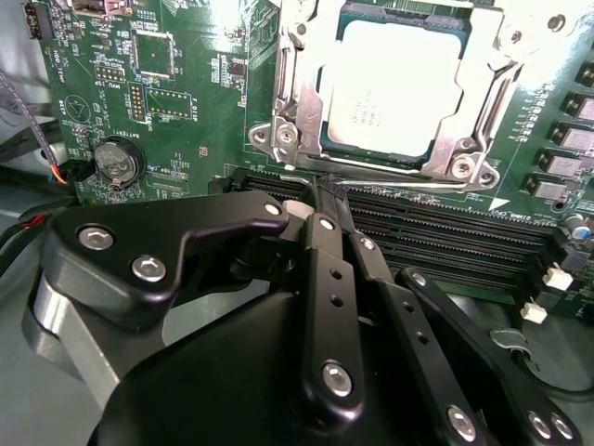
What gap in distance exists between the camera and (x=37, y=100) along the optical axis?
185 mm

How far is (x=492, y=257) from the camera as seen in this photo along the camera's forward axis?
16.4cm

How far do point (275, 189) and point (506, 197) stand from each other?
0.097 metres

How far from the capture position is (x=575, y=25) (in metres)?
0.116

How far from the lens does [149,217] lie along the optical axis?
3.33 inches

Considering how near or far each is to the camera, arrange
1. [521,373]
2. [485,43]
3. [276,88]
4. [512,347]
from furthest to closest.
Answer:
1. [512,347]
2. [276,88]
3. [485,43]
4. [521,373]

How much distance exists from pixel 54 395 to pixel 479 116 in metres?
0.177

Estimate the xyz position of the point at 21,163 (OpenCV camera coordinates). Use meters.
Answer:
(-0.157, -0.033, 0.208)

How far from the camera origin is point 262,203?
0.112 meters

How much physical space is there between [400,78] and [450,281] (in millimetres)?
99

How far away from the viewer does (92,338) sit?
65mm

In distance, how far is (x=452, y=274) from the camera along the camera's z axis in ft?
0.568

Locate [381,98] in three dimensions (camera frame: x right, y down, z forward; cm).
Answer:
(3.1, -4.4, 13.2)

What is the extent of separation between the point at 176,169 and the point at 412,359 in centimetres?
13.6

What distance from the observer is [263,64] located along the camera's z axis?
14.0 cm

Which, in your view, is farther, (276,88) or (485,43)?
(276,88)

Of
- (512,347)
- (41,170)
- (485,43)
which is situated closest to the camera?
(485,43)

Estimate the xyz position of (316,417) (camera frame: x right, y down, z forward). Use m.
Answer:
(0.003, 0.032, 0.060)

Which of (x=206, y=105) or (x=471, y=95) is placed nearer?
(x=471, y=95)

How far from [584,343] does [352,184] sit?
133 millimetres

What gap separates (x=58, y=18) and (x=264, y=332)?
15.2cm

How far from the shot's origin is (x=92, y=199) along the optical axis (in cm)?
19.2

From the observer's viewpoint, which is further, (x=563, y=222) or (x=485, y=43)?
(x=563, y=222)
